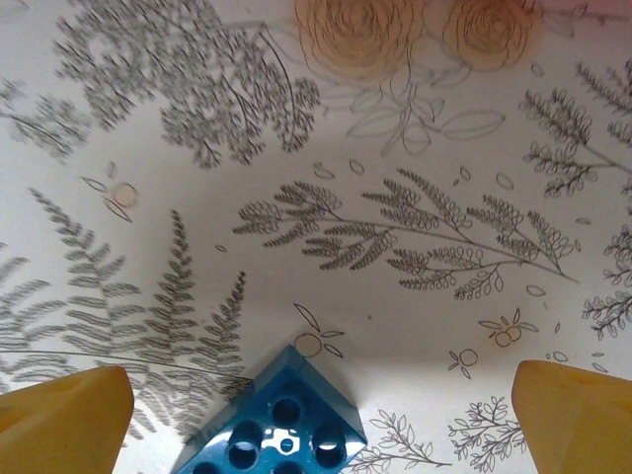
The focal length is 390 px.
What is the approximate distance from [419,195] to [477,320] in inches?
1.76

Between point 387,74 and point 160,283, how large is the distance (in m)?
0.10

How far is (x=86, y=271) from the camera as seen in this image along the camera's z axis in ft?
0.39

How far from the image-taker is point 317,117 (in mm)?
120

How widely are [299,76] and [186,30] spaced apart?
0.04 m

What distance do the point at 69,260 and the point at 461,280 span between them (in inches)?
4.85

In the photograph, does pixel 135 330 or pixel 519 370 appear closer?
pixel 519 370

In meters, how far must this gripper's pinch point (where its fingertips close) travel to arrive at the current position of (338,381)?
0.03

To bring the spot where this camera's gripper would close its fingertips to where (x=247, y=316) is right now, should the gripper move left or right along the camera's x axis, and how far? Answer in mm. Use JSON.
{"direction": "left", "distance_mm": 24}

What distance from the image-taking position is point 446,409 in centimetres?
12.5

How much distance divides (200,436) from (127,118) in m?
0.10

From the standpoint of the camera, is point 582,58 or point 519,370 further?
point 582,58

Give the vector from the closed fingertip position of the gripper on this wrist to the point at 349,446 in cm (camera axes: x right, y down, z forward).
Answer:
(0.7, 2.2, 1.1)

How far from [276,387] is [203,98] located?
0.09m

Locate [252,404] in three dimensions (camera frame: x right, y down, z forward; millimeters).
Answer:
(-18, 45, 102)

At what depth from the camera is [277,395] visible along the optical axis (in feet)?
0.33

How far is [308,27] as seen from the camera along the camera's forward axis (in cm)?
11.9

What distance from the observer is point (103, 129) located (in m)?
0.12

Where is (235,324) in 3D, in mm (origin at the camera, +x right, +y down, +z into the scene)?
(-26, 28, 121)

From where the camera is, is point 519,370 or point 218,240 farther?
point 218,240

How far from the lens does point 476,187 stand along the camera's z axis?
0.12 metres

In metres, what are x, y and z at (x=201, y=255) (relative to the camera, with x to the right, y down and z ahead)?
(-0.036, 0.006, 0.120)

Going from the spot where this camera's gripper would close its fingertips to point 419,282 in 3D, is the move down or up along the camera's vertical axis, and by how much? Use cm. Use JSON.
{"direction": "up", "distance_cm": 2.1}

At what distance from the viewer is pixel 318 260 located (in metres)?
0.12

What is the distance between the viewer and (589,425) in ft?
0.23
